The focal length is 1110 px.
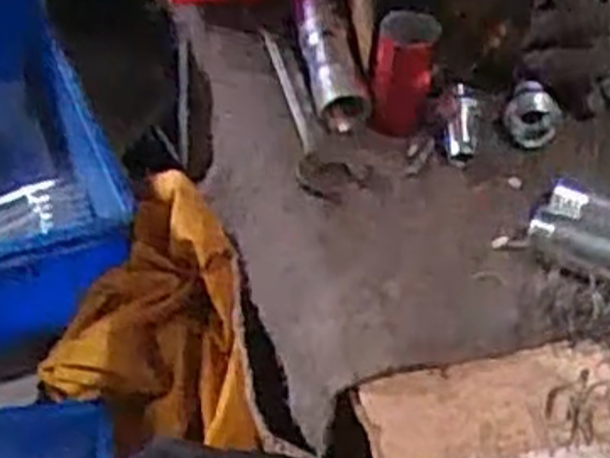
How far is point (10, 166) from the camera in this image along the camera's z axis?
3.734 ft

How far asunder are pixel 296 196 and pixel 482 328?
11.8cm

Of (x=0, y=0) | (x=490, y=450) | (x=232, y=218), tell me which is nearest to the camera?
(x=490, y=450)

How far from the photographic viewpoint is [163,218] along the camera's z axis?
99.3 cm

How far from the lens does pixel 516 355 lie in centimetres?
50.5

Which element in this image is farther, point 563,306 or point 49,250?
point 49,250

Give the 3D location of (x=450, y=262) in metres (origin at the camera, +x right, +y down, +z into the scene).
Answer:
(0.071, 0.017, 0.539)

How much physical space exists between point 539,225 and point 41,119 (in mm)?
744

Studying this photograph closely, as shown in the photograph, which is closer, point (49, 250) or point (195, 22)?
point (195, 22)

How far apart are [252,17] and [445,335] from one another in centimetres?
22.3

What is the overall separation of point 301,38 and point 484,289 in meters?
0.17

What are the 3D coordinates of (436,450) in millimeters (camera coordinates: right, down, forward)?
(56, 95, 470)

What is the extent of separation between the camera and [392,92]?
589 millimetres

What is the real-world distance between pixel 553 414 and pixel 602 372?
1.36 inches

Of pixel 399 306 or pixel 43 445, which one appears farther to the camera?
pixel 43 445

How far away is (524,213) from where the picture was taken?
1.829 ft

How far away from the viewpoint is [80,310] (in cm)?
99.8

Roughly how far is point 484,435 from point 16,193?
2.444 ft

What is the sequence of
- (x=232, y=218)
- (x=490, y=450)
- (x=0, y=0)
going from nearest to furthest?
(x=490, y=450) < (x=232, y=218) < (x=0, y=0)

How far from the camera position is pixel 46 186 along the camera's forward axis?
3.622ft

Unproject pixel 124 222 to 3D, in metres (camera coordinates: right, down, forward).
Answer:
(-0.166, -0.006, 1.018)

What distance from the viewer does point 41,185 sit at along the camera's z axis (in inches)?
43.56

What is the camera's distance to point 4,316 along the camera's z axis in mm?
1048
